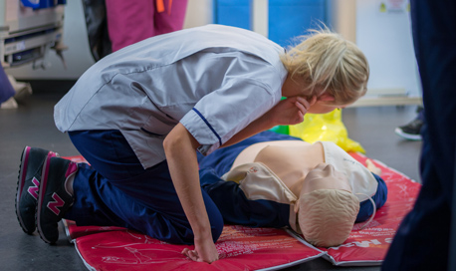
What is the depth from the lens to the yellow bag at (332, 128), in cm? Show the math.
Opposite edges: (289, 132), (365, 151)
Real size parallel to the image plane ≈ 27.6 cm
Size in the image = √((365 - 289)² + (151 - 132)²) = 78 px
Focal length ≈ 1750 px
Distance = focal length × real size / size in the image = 1750 × 27.6 / 78 = 619.2 cm
